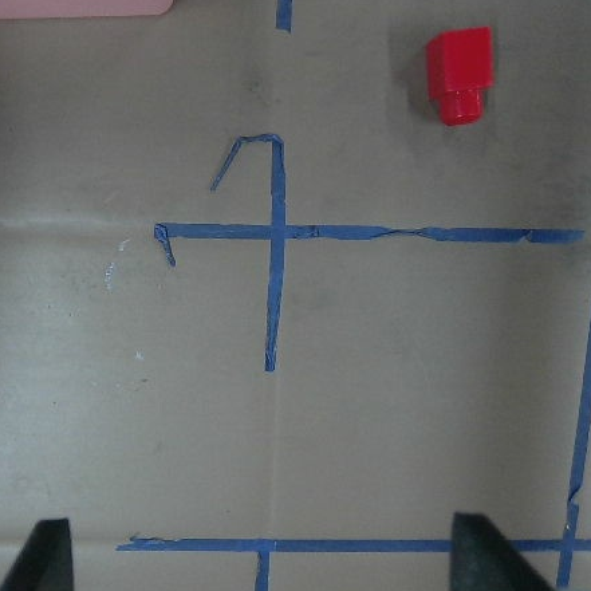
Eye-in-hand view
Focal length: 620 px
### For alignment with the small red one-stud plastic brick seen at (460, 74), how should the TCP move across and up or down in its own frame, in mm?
146 right, then 184 up

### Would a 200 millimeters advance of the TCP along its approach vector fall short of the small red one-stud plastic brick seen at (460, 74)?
Yes

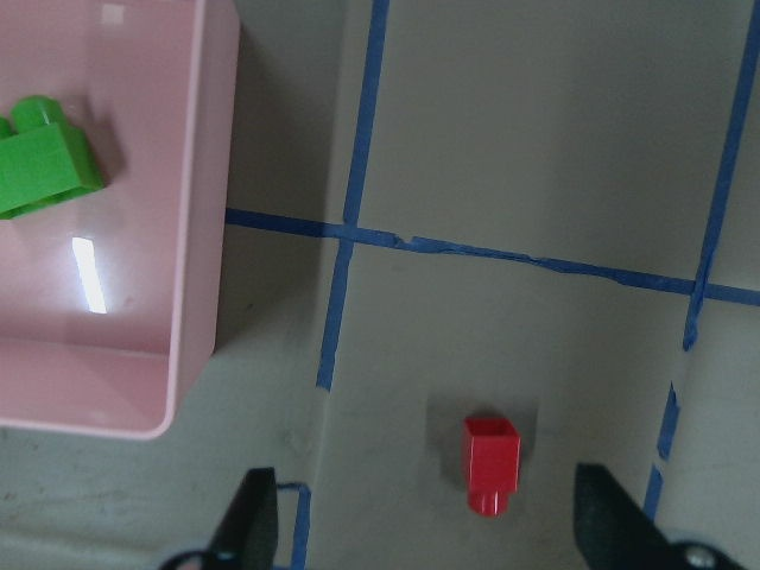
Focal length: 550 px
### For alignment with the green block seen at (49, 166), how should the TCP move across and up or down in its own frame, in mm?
201 left, then 111 up

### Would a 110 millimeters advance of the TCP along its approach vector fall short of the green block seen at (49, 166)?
Yes

